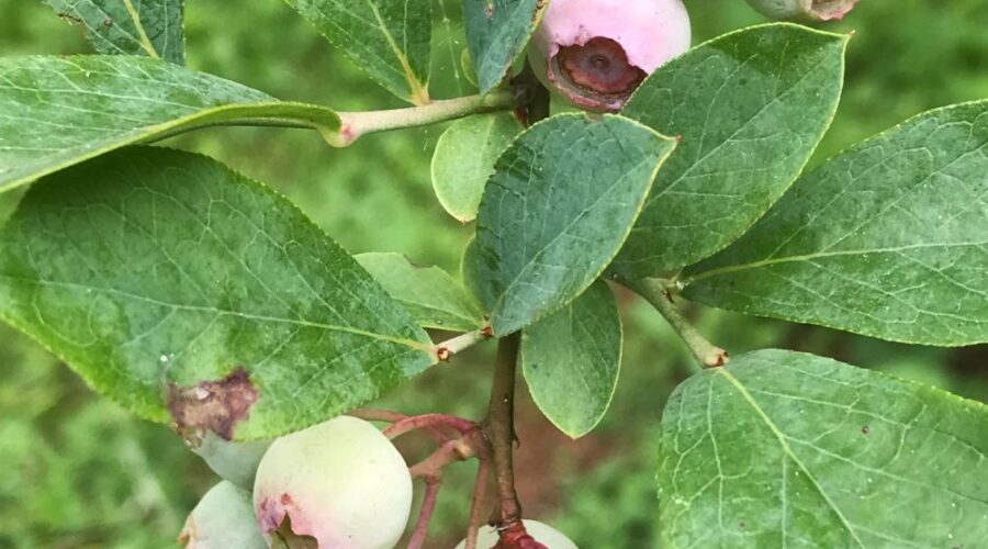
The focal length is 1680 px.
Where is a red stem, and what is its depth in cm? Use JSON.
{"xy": [429, 423], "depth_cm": 15.3}
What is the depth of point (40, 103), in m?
0.131
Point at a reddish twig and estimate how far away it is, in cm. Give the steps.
Position in the image: (504, 430)
Opposite edges: (504, 338), (506, 529)
Span in pixels = sqrt((506 - 504)**2 + (529 - 338)**2) = 191 px
Physical span ~ 1.7 cm
Distance = focal length * physical span / span in pixels = 1680 * 1.7 / 191 = 15.0 cm
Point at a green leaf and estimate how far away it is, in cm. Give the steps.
Position in the image: (731, 136)
Opposite edges: (632, 277), (806, 29)
Span in pixels = sqrt((806 - 632)**2 + (277 - 29)**2) = 303 px
Physical span ~ 2.5 cm
Distance = focal length * physical span / span in pixels = 1680 * 2.5 / 303 = 13.9 cm
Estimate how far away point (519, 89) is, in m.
0.160
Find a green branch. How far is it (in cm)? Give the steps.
Position in the image: (418, 114)
Opposite edges: (326, 136), (515, 99)
Span in pixels = sqrt((515 - 326)**2 + (136 - 99)**2) = 193 px
Physical span ~ 1.8 cm
Distance = focal length * physical span / span in pixels = 1680 * 1.8 / 193 = 15.7 cm
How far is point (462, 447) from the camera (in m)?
0.152
